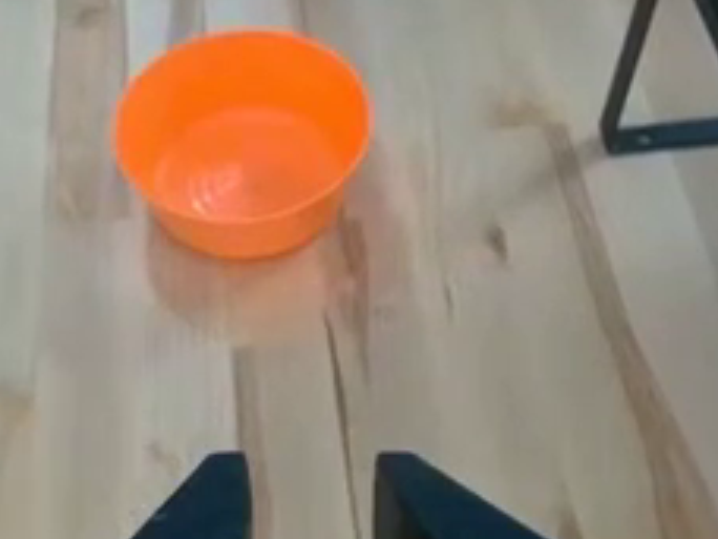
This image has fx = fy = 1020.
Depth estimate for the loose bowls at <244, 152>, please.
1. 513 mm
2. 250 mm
1.
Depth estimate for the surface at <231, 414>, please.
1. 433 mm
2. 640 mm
1.
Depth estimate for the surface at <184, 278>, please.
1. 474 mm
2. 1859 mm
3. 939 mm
1.
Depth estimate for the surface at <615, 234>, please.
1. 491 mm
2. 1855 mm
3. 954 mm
1.
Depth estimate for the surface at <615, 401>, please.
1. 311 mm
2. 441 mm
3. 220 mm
2.
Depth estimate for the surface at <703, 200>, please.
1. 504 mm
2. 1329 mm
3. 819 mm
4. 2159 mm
1.
